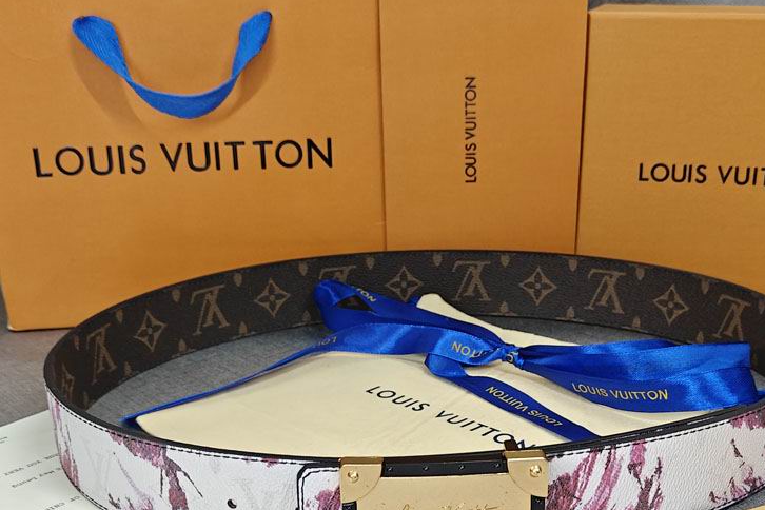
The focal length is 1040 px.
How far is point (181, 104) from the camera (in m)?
0.545
